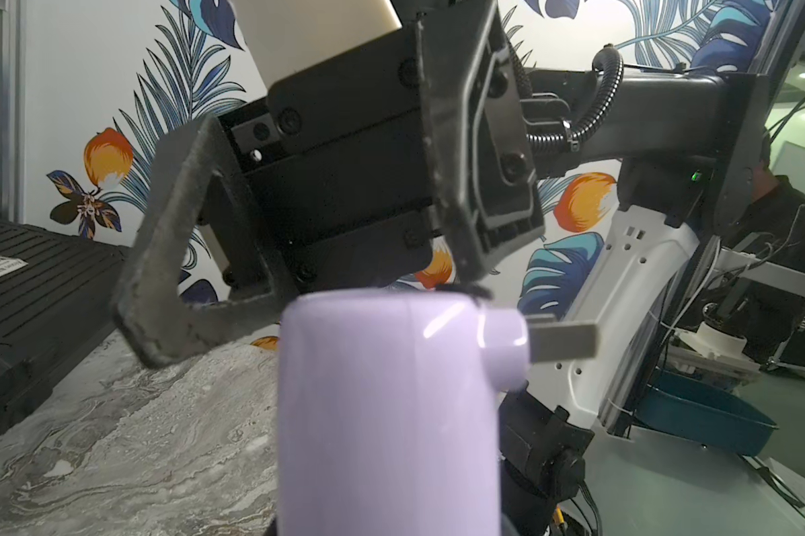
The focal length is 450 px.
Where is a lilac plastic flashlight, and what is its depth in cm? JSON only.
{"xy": [397, 366], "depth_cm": 6.4}
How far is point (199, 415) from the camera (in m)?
0.517
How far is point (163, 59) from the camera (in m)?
0.631
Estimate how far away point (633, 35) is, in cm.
59.7
